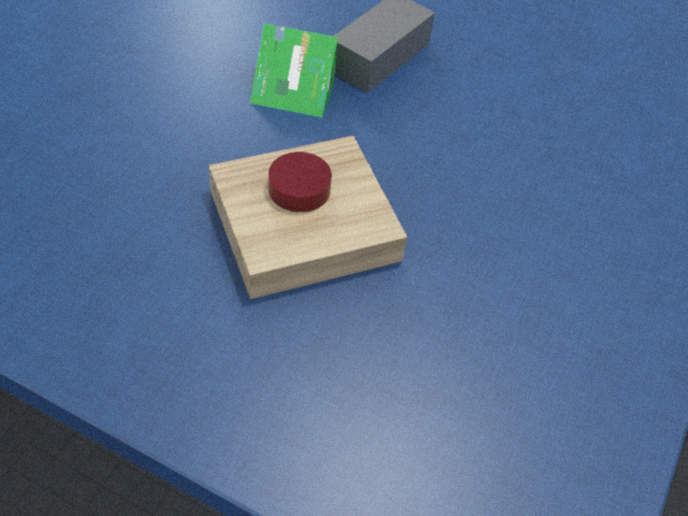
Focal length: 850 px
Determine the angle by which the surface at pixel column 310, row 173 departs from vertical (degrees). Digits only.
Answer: 90
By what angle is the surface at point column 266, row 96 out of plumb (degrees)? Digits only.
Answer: 44
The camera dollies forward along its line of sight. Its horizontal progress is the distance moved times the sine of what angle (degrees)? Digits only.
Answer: 39
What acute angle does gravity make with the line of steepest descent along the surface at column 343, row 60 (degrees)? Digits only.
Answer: 0
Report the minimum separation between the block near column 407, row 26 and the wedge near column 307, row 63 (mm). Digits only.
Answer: 10
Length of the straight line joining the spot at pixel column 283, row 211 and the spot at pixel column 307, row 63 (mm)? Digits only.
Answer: 173
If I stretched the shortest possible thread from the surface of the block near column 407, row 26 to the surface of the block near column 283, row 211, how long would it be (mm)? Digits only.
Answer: 89
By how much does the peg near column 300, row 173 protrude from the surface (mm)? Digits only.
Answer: 17
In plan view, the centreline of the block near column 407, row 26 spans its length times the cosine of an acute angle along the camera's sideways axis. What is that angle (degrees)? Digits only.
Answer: 52
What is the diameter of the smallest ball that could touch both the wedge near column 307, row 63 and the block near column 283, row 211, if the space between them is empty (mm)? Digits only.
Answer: 58
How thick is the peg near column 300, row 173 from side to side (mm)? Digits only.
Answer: 48
